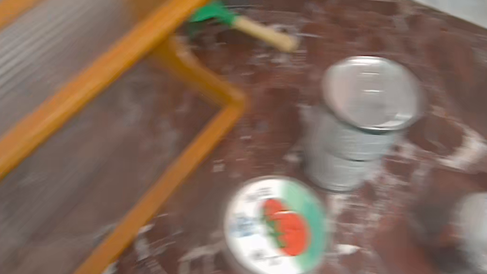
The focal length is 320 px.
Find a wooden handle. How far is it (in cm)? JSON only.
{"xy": [280, 40], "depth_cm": 44.7}
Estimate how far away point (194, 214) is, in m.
0.351
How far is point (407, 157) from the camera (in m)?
0.372
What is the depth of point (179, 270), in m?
0.323
